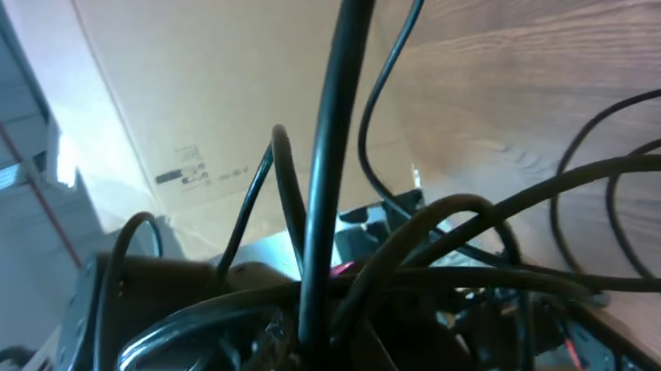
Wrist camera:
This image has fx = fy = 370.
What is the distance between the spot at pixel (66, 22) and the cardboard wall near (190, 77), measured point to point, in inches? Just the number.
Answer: 10.7
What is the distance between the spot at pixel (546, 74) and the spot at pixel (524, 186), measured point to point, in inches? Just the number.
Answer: 6.7
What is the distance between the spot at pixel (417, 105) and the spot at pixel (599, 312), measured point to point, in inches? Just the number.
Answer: 20.0
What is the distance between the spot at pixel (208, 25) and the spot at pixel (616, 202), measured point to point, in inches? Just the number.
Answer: 33.1
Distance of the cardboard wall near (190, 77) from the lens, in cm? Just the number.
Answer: 86.6
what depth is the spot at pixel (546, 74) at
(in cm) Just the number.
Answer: 40.0
